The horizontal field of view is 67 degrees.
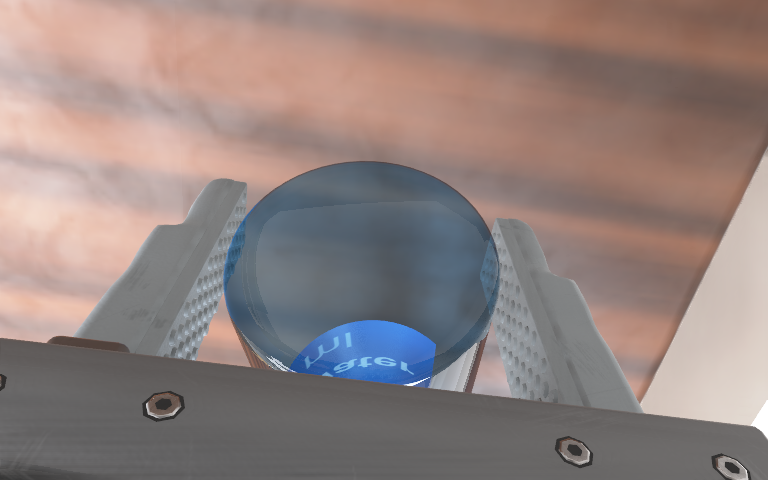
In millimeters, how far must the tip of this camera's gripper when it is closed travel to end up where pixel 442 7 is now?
104

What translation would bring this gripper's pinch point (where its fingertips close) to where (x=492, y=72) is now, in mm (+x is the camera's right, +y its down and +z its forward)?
(48, -64, 65)

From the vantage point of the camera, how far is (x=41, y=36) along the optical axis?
0.22m

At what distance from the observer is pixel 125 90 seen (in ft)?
0.76

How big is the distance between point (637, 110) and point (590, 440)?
0.644 ft

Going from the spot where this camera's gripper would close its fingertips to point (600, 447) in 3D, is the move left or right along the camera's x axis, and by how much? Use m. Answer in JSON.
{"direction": "right", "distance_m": 0.032}

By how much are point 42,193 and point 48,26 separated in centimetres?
7.4

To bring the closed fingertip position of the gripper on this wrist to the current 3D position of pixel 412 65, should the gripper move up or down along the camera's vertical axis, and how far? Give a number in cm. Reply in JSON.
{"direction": "up", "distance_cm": 6.6}

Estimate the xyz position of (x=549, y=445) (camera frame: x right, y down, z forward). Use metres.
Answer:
(0.021, 0.026, 0.072)

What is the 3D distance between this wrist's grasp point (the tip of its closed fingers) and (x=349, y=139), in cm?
8.9

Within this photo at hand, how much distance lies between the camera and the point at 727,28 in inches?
8.68

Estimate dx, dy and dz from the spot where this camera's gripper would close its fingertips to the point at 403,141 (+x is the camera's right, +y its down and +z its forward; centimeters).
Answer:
(1.3, -3.9, 7.9)

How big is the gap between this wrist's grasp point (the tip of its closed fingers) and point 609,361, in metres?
0.08

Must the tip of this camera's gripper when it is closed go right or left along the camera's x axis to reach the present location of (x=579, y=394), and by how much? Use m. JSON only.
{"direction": "right", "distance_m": 0.039}

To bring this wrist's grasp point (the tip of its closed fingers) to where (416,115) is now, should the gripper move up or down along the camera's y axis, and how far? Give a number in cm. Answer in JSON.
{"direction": "up", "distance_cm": 4.9}

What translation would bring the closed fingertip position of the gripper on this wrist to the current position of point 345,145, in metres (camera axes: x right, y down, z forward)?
(-0.012, -0.037, 0.080)

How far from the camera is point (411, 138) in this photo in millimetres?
242

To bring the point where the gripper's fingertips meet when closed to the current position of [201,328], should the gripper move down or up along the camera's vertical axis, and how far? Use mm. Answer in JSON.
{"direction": "down", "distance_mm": 22}

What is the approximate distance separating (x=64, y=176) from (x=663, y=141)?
258 mm

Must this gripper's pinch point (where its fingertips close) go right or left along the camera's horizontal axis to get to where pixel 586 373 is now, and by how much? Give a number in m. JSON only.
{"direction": "right", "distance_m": 0.041}
